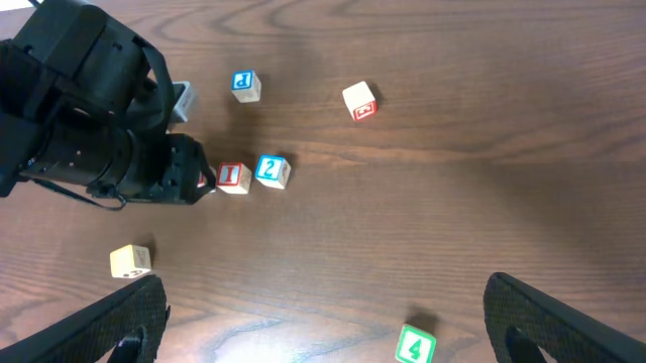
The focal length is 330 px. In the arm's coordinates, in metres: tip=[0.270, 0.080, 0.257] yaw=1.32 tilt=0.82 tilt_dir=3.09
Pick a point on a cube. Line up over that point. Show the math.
Cube: at (273, 170)
Going straight down, the gripper lands at: (375, 305)
Error right in the image ≈ -0.108 m
Error up in the image ≈ 0.146 m
Image right, in the arm's axes = (cos(yaw), sin(yaw)) = (cos(1.32), sin(1.32)) = (0.248, 0.969)
Image up, in the arm's axes = (-sin(yaw), cos(yaw)) = (-0.969, 0.248)
Move = error right · image right + error up · image up = -0.108 · (0.248, 0.969) + 0.146 · (-0.969, 0.248) = (-0.168, -0.068) m
Target = tip + move = (0.270, 0.080) + (-0.168, -0.068) = (0.102, 0.012) m
Length of the move = √((-0.168)² + (-0.068)²) = 0.181 m
Already lined up (within 0.02 m)? 0.181 ≥ 0.02, so no
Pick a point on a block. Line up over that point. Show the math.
Block: at (131, 257)
Going straight down, the gripper lands at: (375, 305)
Error right in the image ≈ -0.277 m
Error up in the image ≈ 0.051 m
Image right, in the arm's axes = (cos(yaw), sin(yaw)) = (cos(1.32), sin(1.32)) = (0.248, 0.969)
Image up, in the arm's axes = (-sin(yaw), cos(yaw)) = (-0.969, 0.248)
Move = error right · image right + error up · image up = -0.277 · (0.248, 0.969) + 0.051 · (-0.969, 0.248) = (-0.118, -0.256) m
Target = tip + move = (0.270, 0.080) + (-0.118, -0.256) = (0.152, -0.176) m
Length of the move = √((-0.118)² + (-0.256)²) = 0.282 m
Already lined up (within 0.02 m)? 0.282 ≥ 0.02, so no
